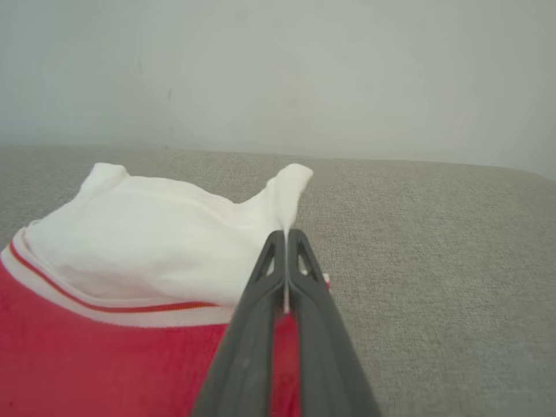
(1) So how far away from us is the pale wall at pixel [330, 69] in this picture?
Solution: About 370 mm
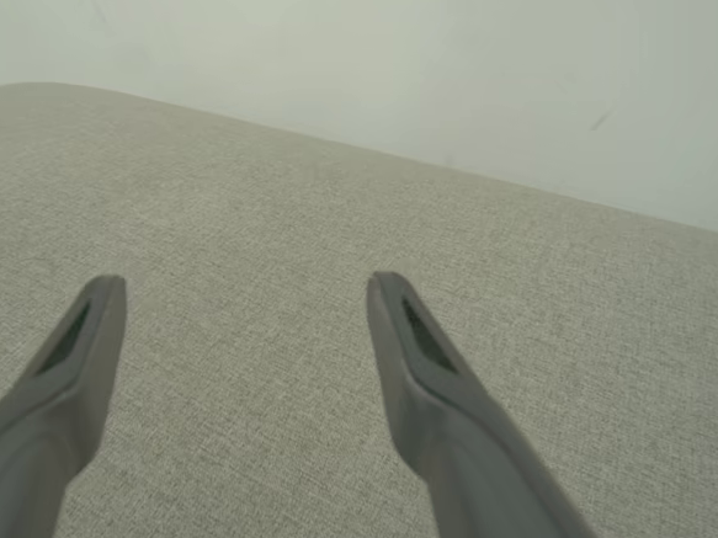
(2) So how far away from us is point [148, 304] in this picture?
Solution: About 260 mm
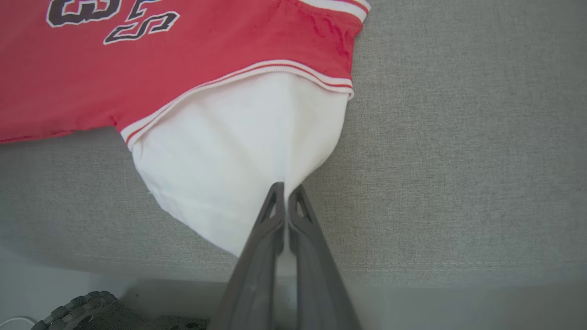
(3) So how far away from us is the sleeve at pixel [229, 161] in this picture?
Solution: About 142 mm
